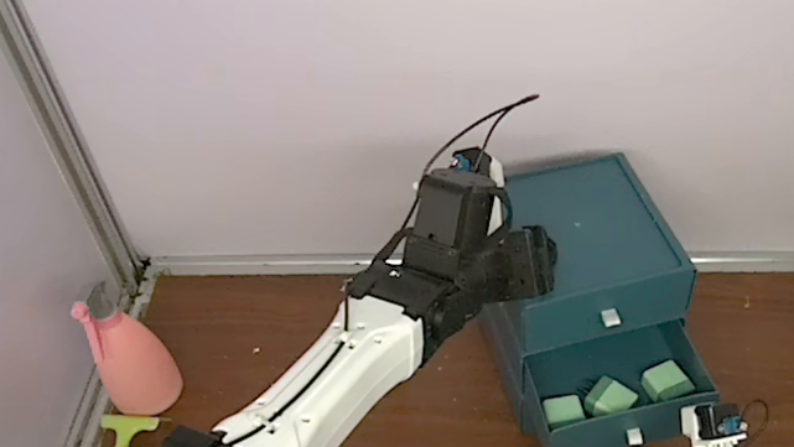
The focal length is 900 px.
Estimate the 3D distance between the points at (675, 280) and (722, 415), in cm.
19.0
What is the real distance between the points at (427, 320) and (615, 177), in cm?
42.2
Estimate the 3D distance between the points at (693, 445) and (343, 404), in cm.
34.7
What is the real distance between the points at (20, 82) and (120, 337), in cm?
31.1
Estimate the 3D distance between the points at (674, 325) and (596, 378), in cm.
10.5
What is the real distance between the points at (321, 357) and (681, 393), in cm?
46.7
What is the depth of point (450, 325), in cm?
72.5
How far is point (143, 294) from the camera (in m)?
1.250
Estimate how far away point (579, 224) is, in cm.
96.9
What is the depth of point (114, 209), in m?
1.206
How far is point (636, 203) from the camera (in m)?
0.992
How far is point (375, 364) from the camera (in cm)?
63.9
